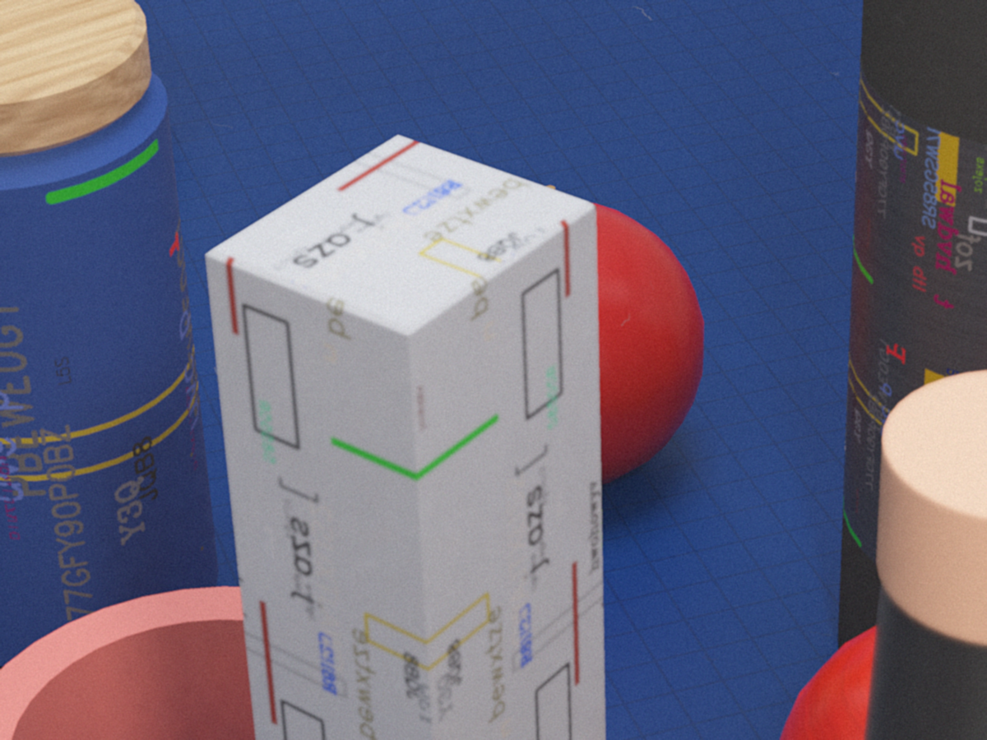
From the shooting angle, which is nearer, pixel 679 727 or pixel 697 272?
pixel 679 727

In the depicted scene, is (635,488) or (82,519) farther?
(635,488)

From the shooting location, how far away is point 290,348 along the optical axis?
408 millimetres

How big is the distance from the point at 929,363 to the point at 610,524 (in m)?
0.14

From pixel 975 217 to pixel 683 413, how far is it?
0.15m

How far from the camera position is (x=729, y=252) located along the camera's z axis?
2.641ft

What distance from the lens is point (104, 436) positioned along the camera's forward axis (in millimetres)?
618

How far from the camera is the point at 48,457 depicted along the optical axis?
616 millimetres

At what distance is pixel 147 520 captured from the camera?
2.088 feet

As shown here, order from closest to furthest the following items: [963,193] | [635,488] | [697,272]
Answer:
[963,193] < [635,488] < [697,272]

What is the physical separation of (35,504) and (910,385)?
0.19 meters

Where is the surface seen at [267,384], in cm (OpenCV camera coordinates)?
(-3.3, 0.2, 41.5)

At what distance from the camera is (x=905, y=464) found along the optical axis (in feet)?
1.03

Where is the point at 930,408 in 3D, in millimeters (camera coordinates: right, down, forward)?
(50, 4, 324)

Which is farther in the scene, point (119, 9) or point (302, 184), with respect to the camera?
point (302, 184)

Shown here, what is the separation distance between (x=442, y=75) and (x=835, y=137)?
0.13 meters

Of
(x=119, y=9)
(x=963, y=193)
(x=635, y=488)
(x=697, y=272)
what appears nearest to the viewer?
(x=963, y=193)

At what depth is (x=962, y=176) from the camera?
54.9 centimetres

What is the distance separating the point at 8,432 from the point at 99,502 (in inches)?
1.07

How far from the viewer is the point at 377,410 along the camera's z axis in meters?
0.40

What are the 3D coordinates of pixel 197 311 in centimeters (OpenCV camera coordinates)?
(-8.2, -1.6, 78.9)

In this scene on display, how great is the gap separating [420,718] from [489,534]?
1.19 inches

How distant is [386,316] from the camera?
0.39 metres
